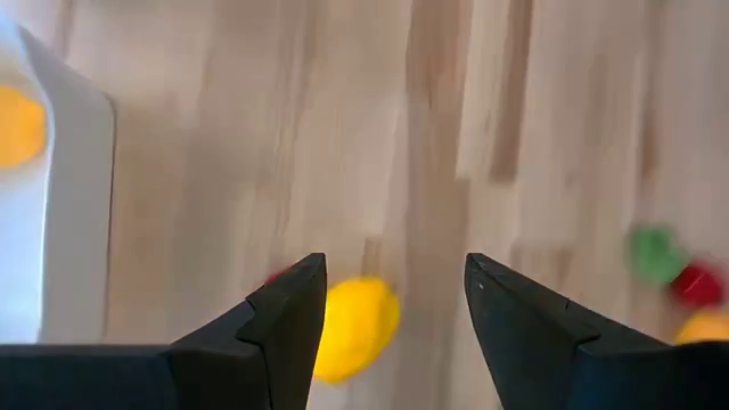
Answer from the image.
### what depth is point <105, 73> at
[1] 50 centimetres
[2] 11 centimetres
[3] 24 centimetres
[3]

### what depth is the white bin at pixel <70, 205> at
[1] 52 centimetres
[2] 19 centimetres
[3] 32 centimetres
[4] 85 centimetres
[2]

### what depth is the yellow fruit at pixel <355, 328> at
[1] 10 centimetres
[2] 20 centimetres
[2]

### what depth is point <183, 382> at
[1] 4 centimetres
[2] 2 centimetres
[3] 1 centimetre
[1]

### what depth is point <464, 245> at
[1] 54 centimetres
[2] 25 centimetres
[2]

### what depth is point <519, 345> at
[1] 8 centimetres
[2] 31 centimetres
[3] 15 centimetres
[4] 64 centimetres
[1]

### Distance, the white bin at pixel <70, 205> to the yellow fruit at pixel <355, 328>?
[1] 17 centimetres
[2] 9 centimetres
[1]

